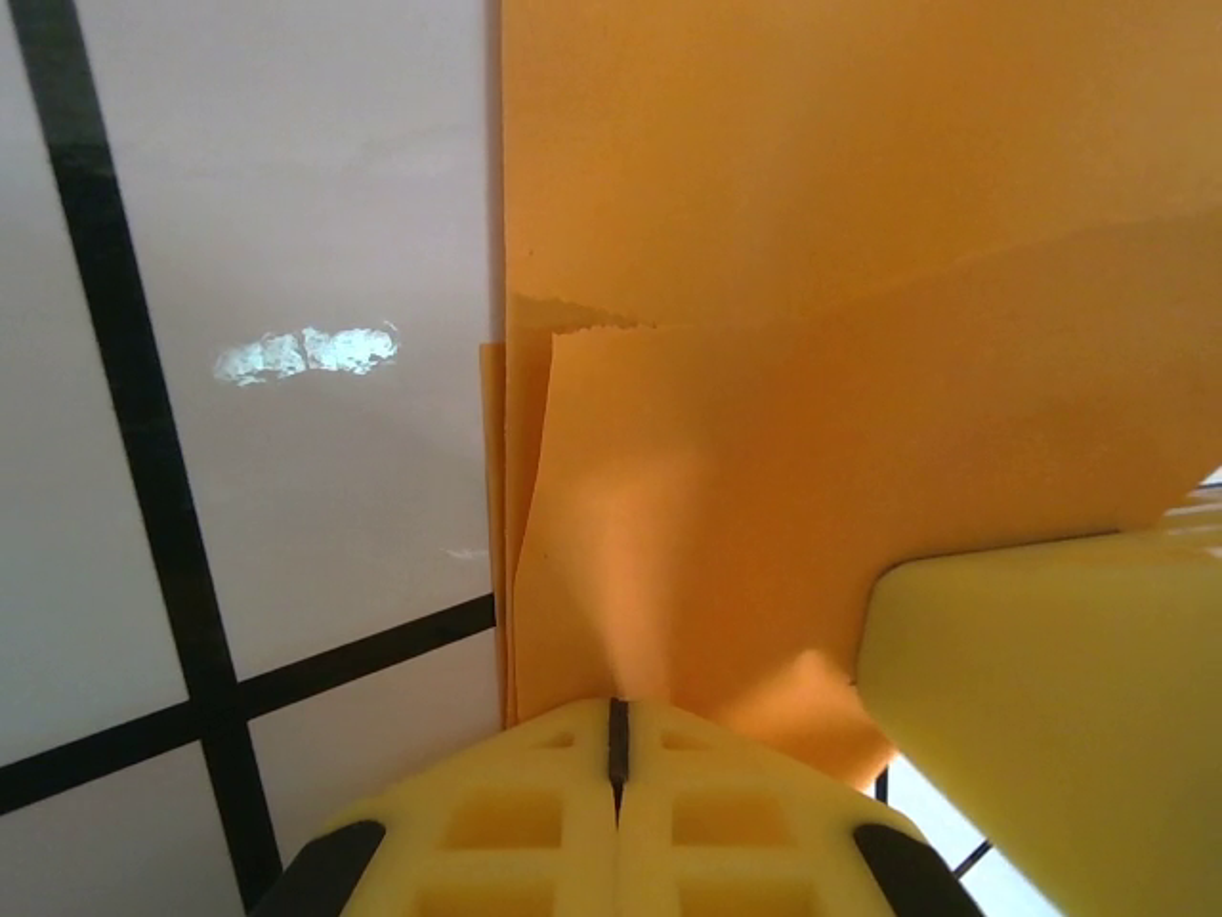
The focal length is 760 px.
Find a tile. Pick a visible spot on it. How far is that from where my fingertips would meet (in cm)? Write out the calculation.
Where the fingertips would meet: pixel (618, 738), depth: about 9.4 cm
Tile: pixel (337, 746), depth: about 7.4 cm
Ahead = object depth - fingertip depth = 7.4 - 9.4 = -2.0 cm
Right of the fingertips: about -2.8 cm
Down from the fingertips: about -0.6 cm
Total distance = sqrt(ahead^2 + right^2 + down^2) = sqrt((-2.0)^2 + (-2.8)^2 + (-0.6)^2) = 3.5 cm
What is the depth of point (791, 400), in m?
0.102
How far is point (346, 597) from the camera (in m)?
0.072
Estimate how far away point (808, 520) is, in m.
0.109
